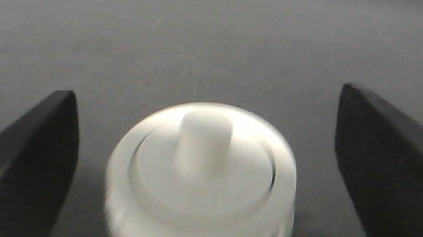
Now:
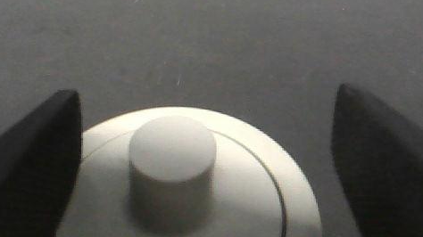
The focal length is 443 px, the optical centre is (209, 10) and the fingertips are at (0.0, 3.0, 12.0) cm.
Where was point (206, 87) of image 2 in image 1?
[217, 96]
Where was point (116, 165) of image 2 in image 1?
[168, 138]
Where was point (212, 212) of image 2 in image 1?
[229, 164]
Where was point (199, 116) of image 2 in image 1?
[218, 111]
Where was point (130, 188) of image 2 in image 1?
[177, 150]
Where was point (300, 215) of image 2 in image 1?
[284, 173]
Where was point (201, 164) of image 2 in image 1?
[224, 132]
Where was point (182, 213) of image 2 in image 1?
[209, 164]
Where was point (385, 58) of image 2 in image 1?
[364, 73]
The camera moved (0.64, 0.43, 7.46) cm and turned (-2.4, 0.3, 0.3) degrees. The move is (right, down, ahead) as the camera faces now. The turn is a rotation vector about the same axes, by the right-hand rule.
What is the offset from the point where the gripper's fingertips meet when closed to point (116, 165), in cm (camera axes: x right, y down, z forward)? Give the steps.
In image 1: (168, 138)
Lens distortion: small
Without the rotation = (168, 138) rotated by (2.4, -0.3, -0.3) degrees = (167, 118)
Shift in x = 167 - 116 = 51 px
Pixels from centre = 167 - 209 = -42 px
Depth = (focal length * move right - pixels from centre * move ahead) / shift = (443 * 0.64 - (-42) * 7.46) / 51 = (283.52 - (-313.32)) / 51 = 596.84 / 51 = 11.7 cm
Right of the camera = (x - centre x) * depth / focal length = (116 - 209) * 11.7 / 443 = -2.5 cm
Down from the camera = (y - centre y) * depth / focal length = (165 - 10) * 11.7 / 443 = 4.1 cm
From the fingertips = (right, down, depth) - fingertips = (-2.5, 4.1, 11.7) - (0.0, 3.0, 12.0) = (-2.5, 1.1, -0.3) cm
Between the fingers? maybe
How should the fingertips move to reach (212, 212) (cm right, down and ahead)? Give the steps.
In image 1: (229, 164)
Lens distortion: small
Without the rotation = (229, 164) rotated by (2.4, -0.3, -0.3) degrees = (227, 143)
Shift in y = 143 - 212 = -69 px
Pixels from centre = 143 - 10 = 133 px
Depth = (focal length * move down - pixels from centre * move ahead) / shift = (443 * 0.43 - 133 * 7.46) / (-69) = (190.49 - 992.18) / (-69) = -801.69 / (-69) = 11.6 cm
Right of the camera = (x - centre x) * depth / focal length = (212 - 209) * 11.6 / 443 = 0.1 cm
Down from the camera = (y - centre y) * depth / focal length = (212 - 10) * 11.6 / 443 = 5.3 cm
From the fingertips = (right, down, depth) - fingertips = (0.1, 5.3, 11.6) - (0.0, 3.0, 12.0) = (0.1, 2.3, -0.4) cm
Between the fingers? no
